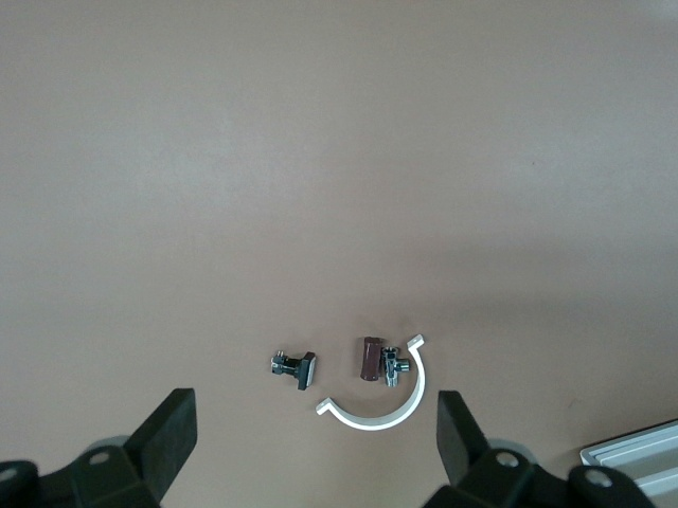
> how far away is the white clip at [407, 411] from the brown table at [318, 160]
about 40.2 cm
> What's the length of the vector from the point at [600, 67] to the point at [504, 49]?
about 13.9 cm
> The point at [320, 153] and the point at [565, 490]: distance?
about 55.0 cm
> Say the depth of the white clip at [407, 411].
about 62.7 cm
> Find the difference in distance from the camera, the point at [51, 150] versus the point at [565, 490].
about 50.3 cm
> Depth estimate for the brown table at [318, 160], please.
about 60.2 cm
> how far away is the point at [138, 92] from the point at [360, 493]
about 71.2 cm
> What's the camera's distance to the point at [360, 493]?
about 67.1 cm
